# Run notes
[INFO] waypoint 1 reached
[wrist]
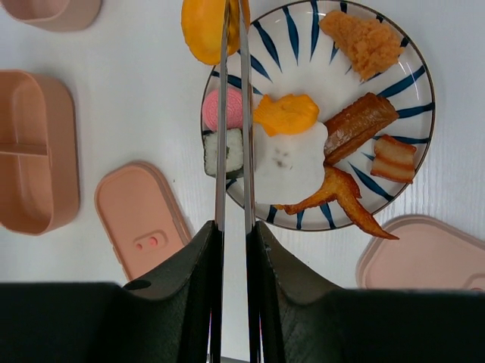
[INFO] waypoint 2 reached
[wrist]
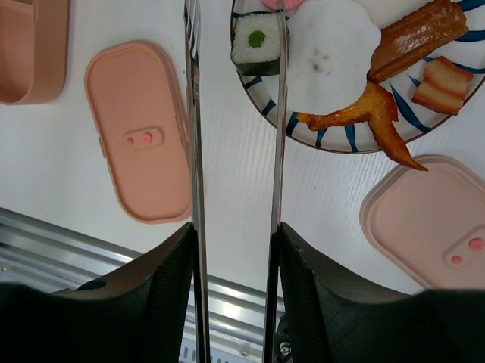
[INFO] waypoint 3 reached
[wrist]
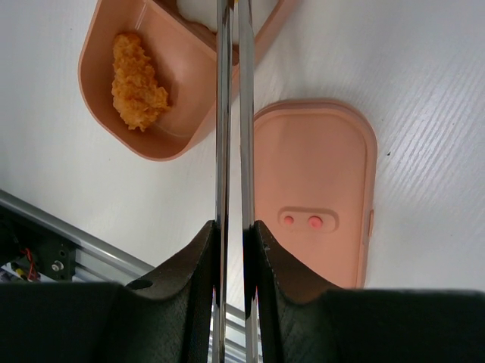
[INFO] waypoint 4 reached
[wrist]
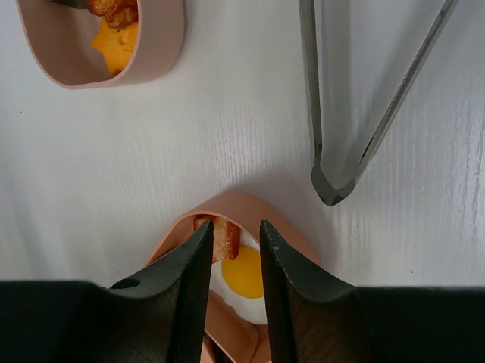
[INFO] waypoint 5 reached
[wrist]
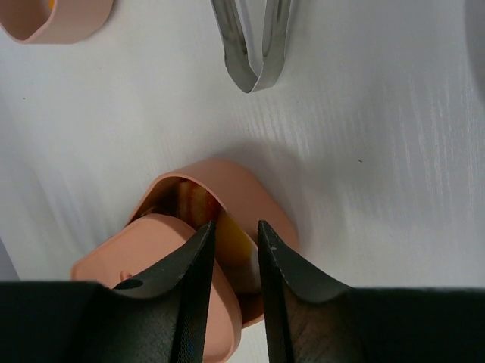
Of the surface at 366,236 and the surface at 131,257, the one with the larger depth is the surface at 131,257.
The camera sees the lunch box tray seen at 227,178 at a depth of 170 millimetres.
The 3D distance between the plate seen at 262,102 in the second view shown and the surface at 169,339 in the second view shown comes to 215 millimetres.
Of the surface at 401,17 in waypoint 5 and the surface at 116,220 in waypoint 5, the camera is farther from the surface at 116,220 in waypoint 5.
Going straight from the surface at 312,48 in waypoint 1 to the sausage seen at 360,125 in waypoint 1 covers 81 millimetres.
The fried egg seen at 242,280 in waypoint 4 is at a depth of 220 millimetres.
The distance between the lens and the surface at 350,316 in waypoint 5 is 36 millimetres.
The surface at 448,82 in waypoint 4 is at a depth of 135 millimetres.
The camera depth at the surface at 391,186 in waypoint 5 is 145 millimetres.
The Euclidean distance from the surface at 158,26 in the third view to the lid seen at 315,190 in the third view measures 172 millimetres.
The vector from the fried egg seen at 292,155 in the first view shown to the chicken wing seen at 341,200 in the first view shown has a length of 57 millimetres.
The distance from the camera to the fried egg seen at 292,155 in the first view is 261 millimetres.
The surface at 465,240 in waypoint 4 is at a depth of 150 millimetres.
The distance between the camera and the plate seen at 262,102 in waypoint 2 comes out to 262 millimetres.
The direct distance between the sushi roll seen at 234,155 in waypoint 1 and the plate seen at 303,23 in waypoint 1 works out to 130 millimetres.
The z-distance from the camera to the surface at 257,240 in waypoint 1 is 114 millimetres.
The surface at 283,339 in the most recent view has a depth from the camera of 66 millimetres.
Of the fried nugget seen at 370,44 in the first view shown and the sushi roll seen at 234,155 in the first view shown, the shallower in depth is the fried nugget.
